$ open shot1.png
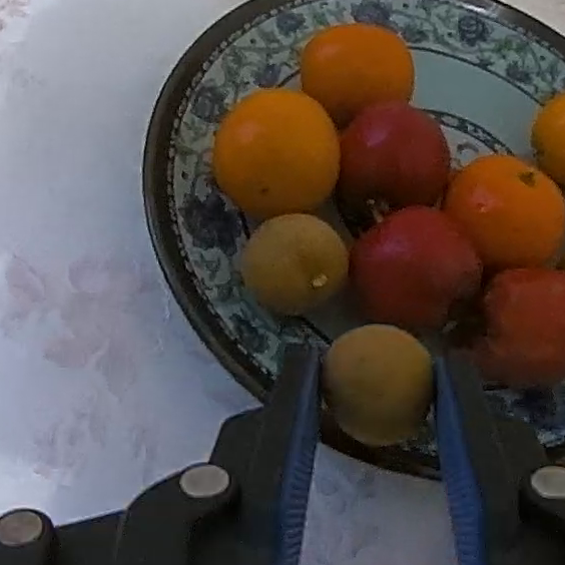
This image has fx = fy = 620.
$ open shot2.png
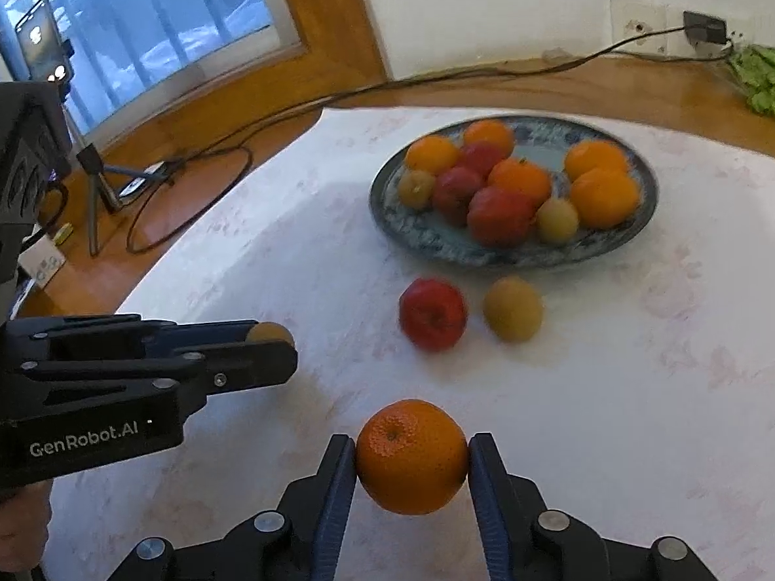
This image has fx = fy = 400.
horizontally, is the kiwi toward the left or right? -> Right
